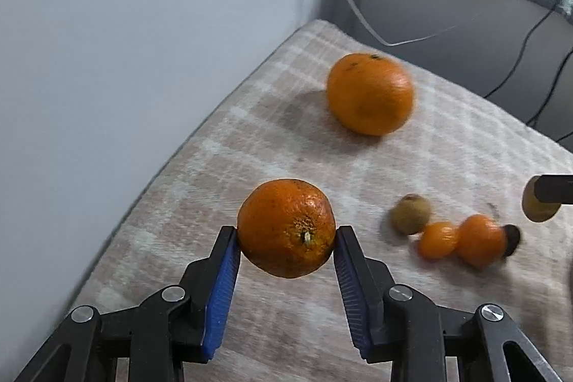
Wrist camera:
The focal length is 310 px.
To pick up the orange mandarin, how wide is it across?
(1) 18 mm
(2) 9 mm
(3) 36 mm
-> (3) 36 mm
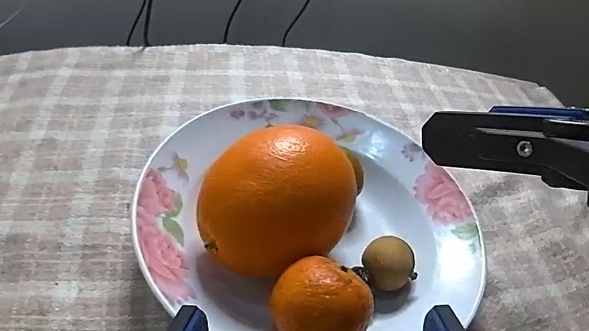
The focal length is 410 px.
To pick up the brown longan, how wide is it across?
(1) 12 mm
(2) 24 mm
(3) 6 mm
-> (2) 24 mm
